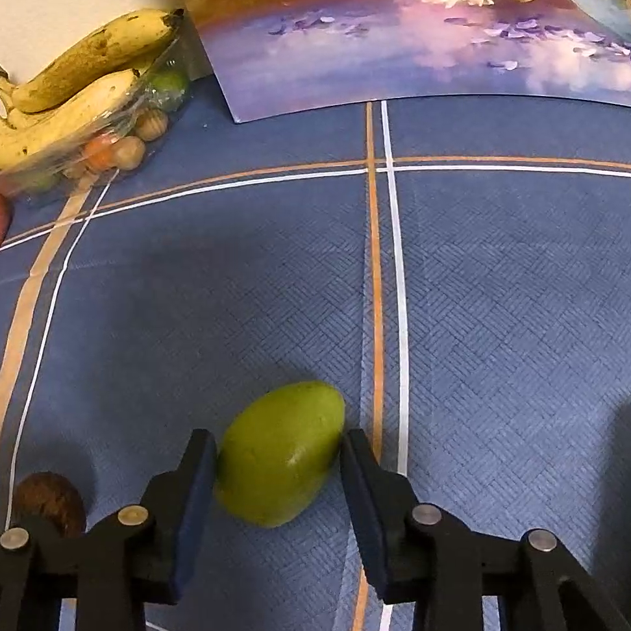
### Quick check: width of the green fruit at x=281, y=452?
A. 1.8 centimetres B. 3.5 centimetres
B

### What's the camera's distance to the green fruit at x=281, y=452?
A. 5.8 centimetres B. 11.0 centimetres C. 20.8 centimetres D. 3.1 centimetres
B

